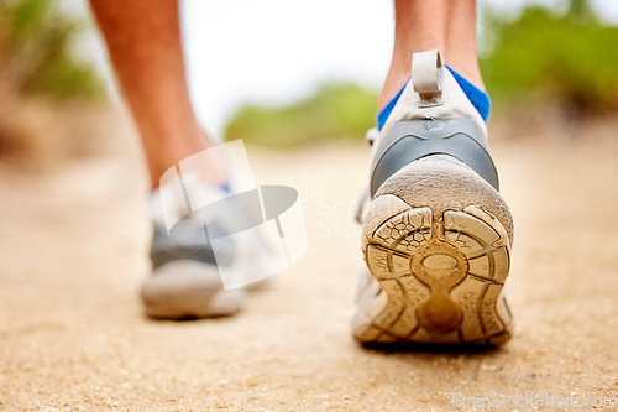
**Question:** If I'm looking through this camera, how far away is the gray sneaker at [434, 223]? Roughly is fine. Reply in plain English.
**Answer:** It's roughly 440 mm from the lens.

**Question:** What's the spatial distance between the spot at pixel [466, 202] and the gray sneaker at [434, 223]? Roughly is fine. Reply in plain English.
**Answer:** It comes to 20 mm.

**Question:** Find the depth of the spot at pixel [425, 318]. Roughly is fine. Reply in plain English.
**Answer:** 503 mm.

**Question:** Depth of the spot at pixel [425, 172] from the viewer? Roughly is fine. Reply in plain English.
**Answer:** Around 450 mm.

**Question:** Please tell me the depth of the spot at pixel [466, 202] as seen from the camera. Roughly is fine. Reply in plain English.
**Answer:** Close to 439 mm.

